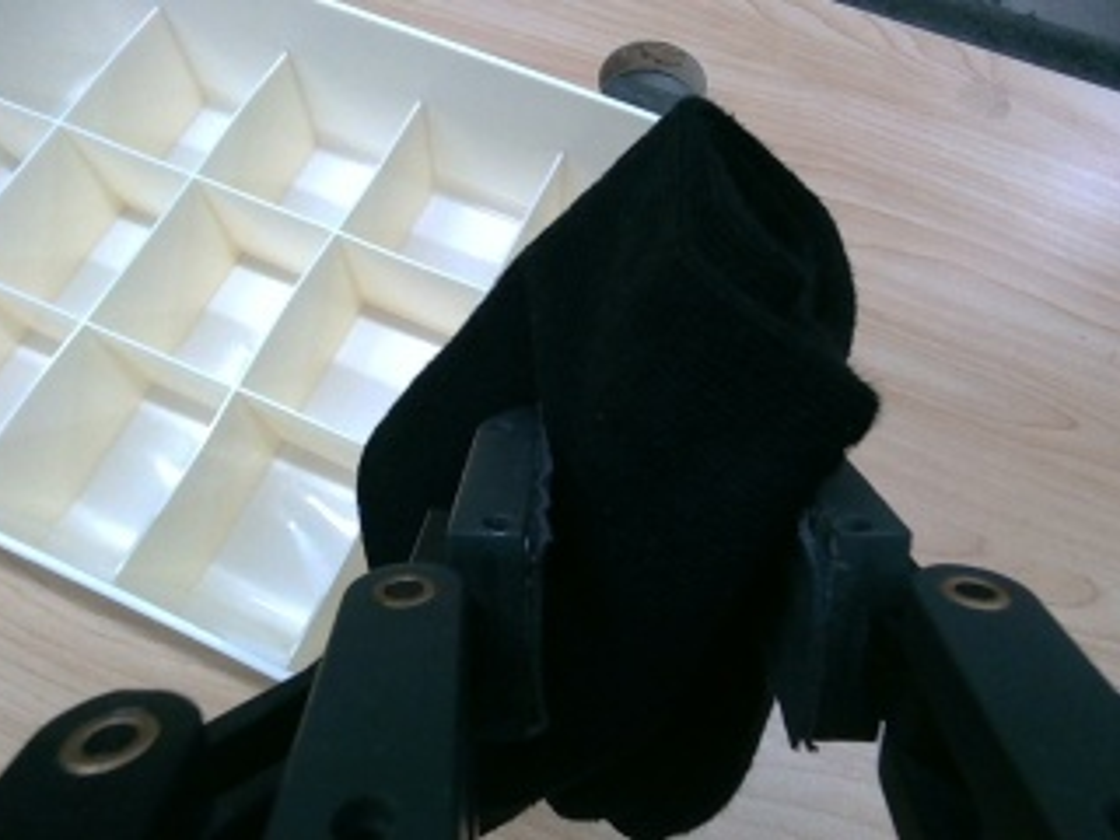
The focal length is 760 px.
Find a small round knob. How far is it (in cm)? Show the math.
Location: (649, 71)
Opposite edges: (607, 58), (706, 95)
Size in the image = √((706 − 607)² + (95 − 58)²) = 106 px
Physical size ≈ 4.9 cm
Depth = focal length × physical size / size in the image = 760 × 4.9 / 106 = 35.1 cm
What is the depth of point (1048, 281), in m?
0.316
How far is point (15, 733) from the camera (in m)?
0.245
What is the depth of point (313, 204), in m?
0.317
